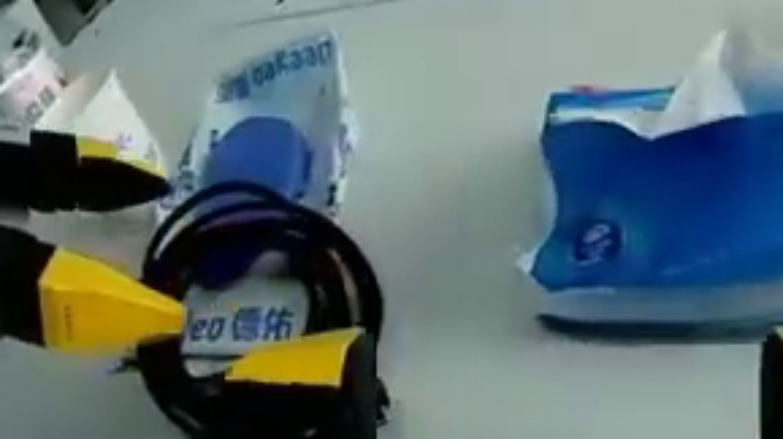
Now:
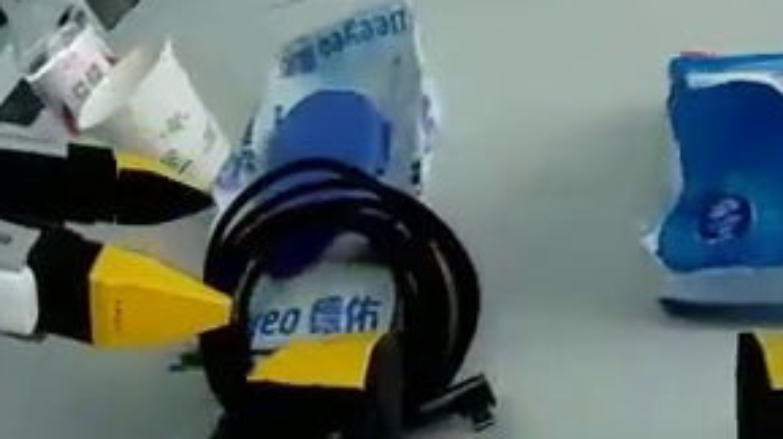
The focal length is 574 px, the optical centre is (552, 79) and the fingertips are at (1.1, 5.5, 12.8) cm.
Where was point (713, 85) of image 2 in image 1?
[569, 121]
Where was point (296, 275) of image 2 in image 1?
[226, 287]
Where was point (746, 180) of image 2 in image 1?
[619, 207]
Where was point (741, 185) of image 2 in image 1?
[614, 212]
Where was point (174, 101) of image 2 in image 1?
[118, 124]
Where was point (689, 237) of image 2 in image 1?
[564, 259]
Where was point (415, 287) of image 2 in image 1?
[325, 300]
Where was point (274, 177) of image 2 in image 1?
[202, 198]
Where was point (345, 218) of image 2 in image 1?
[267, 237]
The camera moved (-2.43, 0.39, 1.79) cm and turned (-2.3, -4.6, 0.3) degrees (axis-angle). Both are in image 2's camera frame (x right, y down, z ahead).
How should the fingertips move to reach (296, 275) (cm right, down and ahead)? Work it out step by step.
Match in image 1: (226, 287)
Lens distortion: too large to triangulate
Estimated depth ≈ 21.9 cm
Right of the camera ≈ -11.0 cm
Down from the camera ≈ 8.4 cm
Offset = (right, down, depth) - fingertips = (-11.0, 8.4, 21.9) - (1.1, 5.5, 12.8) = (-12.1, 2.9, 9.1) cm
Would the fingertips close on that exact spot? no
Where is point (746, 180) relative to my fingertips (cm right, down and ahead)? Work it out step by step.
Match in image 1: (619, 207)
Lens distortion: too large to triangulate
Estimated depth ≈ 17.1 cm
Right of the camera ≈ 6.1 cm
Down from the camera ≈ 3.1 cm
Offset = (right, down, depth) - fingertips = (6.1, 3.1, 17.1) - (1.1, 5.5, 12.8) = (5.0, -2.4, 4.3) cm
Would the fingertips close on that exact spot? no
